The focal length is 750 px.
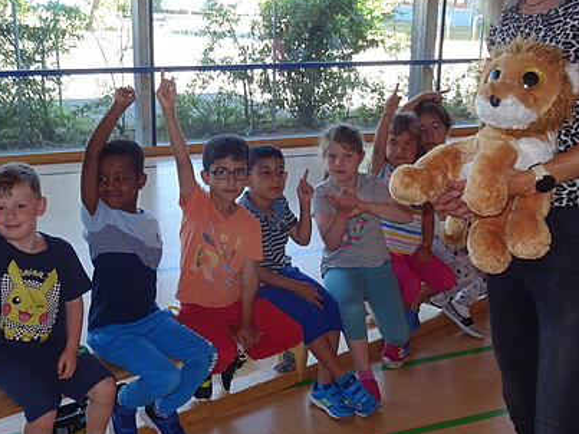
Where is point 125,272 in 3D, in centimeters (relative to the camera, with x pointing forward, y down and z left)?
(205, 15, 45)

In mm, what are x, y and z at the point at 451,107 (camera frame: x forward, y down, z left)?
(8390, -1217, -1794)

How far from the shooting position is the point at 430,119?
9.34ft

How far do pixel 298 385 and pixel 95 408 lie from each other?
0.80 meters

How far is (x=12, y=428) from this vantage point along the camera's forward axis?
2134 millimetres

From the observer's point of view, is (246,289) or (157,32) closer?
(246,289)

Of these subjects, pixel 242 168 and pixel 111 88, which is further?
pixel 111 88

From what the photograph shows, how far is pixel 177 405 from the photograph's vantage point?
2.01 meters

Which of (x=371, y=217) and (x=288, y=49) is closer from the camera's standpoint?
(x=371, y=217)

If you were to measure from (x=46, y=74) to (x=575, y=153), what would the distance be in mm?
4842

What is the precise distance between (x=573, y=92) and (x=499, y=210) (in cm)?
22

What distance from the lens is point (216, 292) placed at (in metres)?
2.21

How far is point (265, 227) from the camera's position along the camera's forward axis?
2387 mm

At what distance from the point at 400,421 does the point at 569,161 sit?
4.34 ft

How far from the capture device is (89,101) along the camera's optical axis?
7.00m

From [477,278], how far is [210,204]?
1.26 m

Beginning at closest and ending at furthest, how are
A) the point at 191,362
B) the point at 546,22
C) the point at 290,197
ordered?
the point at 546,22
the point at 191,362
the point at 290,197

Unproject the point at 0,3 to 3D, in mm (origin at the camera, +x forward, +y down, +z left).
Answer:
(6424, -1852, 2508)

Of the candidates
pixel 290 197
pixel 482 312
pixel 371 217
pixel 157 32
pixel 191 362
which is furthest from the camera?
pixel 157 32

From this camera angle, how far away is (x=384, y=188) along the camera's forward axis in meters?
2.52

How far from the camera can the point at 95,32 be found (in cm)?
687

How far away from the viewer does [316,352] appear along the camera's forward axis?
2.31m

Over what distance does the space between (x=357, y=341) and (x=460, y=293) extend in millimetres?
742
